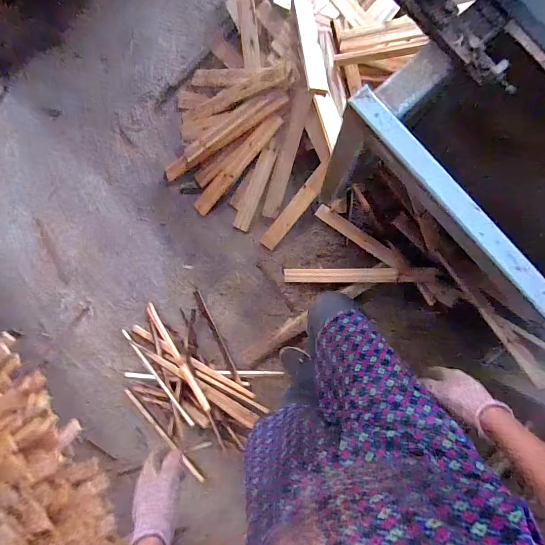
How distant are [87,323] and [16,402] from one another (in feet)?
1.241

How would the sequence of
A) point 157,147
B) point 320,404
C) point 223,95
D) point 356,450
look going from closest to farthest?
point 356,450, point 320,404, point 223,95, point 157,147

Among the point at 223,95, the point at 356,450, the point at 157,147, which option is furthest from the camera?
the point at 157,147

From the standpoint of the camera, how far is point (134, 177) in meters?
1.351

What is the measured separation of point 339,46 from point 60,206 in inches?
49.72

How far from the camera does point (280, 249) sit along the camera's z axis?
131.3cm

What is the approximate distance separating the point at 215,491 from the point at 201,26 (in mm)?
1979

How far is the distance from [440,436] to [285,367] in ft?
2.967

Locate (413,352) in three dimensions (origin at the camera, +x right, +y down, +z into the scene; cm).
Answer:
(54.9, 31.1, 125.9)

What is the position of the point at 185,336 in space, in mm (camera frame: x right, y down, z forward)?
(-340, 248, 1288)

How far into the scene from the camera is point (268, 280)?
132.9 cm

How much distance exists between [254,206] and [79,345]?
3.080 ft

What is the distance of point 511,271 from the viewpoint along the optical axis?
0.505 metres

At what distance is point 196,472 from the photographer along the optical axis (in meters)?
1.307

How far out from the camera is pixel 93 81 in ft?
4.536

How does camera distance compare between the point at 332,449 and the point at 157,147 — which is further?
the point at 157,147

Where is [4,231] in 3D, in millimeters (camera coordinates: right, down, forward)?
(-1143, -178, 1404)

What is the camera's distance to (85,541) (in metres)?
1.036

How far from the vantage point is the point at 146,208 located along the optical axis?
136.0cm

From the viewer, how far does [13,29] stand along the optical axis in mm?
1269

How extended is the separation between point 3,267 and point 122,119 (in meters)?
0.819

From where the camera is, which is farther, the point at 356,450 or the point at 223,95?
the point at 223,95

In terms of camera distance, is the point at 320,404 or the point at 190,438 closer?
the point at 320,404
